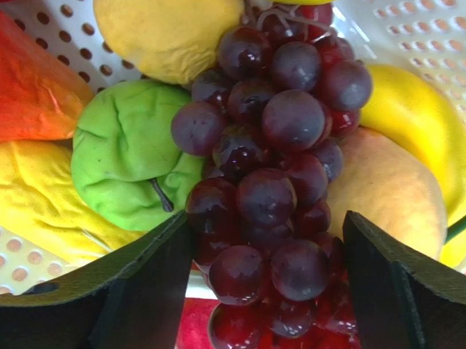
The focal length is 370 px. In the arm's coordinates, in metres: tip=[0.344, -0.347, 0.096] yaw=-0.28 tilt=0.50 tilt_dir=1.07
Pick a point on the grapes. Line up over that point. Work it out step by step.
Grapes: pixel (278, 180)
Spot straight below the gripper: (269, 222)
Offset right in the image ≈ 0.001 m
Offset up in the image ≈ 0.028 m
Image right, in the arm's axes = (cos(yaw), sin(yaw)) = (cos(-0.28), sin(-0.28)) = (0.961, -0.276)
Image up, in the arm's axes = (-sin(yaw), cos(yaw)) = (0.276, 0.961)
Move = offset right * image right + offset up * image up = 0.001 * (0.961, -0.276) + 0.028 * (0.276, 0.961) = (0.009, 0.027) m
Goal = tip + move = (0.344, -0.347) + (0.009, 0.027) = (0.353, -0.320) m
Length of the move = sqrt(0.009^2 + 0.027^2) = 0.028 m
Lined up before moving (within 0.02 m)? 0.028 >= 0.02, so no
